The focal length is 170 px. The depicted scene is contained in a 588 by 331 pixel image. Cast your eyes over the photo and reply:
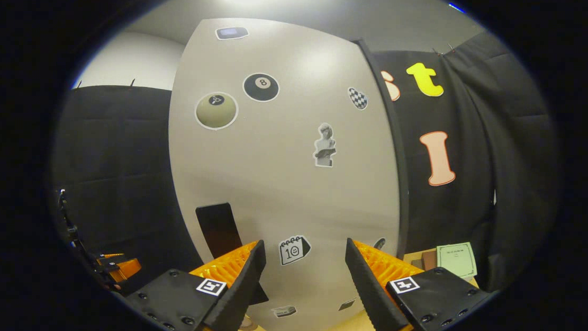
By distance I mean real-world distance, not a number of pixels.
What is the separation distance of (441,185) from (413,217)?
0.242 meters

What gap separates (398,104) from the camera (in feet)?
2.317

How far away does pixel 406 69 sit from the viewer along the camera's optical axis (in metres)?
0.671

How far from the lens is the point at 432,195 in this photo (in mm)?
637

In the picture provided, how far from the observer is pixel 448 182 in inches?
23.47

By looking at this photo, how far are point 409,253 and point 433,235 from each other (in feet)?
0.595

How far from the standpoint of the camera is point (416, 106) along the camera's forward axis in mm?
668

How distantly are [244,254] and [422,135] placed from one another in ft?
3.000

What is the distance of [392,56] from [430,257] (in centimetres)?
123.1

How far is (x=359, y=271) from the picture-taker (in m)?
0.092

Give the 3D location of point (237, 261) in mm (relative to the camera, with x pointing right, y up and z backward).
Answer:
(-43, -79, -101)

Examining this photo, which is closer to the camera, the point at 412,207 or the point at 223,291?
the point at 223,291

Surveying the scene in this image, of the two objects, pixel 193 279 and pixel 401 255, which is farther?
pixel 401 255

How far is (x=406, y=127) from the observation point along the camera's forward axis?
695 mm

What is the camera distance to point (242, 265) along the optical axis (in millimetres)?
97

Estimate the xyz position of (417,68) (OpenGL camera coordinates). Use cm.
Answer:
(71.7, 67.6, -63.9)

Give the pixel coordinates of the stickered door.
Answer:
(286, 179)

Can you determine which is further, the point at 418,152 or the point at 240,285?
the point at 418,152
